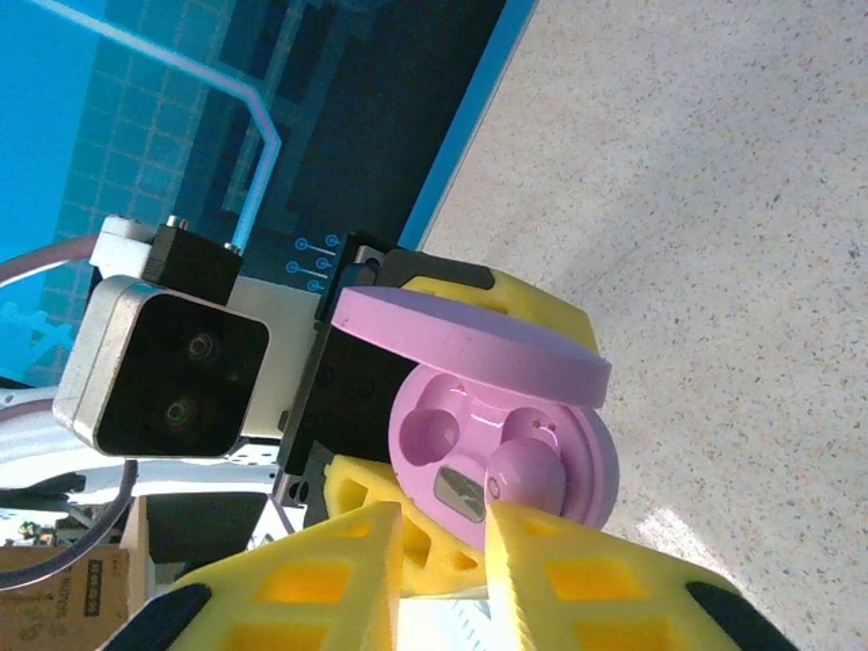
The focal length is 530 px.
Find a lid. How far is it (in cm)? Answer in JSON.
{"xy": [492, 349], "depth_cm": 8.1}
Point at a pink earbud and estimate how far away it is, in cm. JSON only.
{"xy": [525, 474], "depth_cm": 10.2}
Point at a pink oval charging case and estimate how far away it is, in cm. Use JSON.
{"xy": [495, 421], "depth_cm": 11.7}
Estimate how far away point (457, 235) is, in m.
0.663
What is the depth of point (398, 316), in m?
0.092
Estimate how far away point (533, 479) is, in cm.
10.1
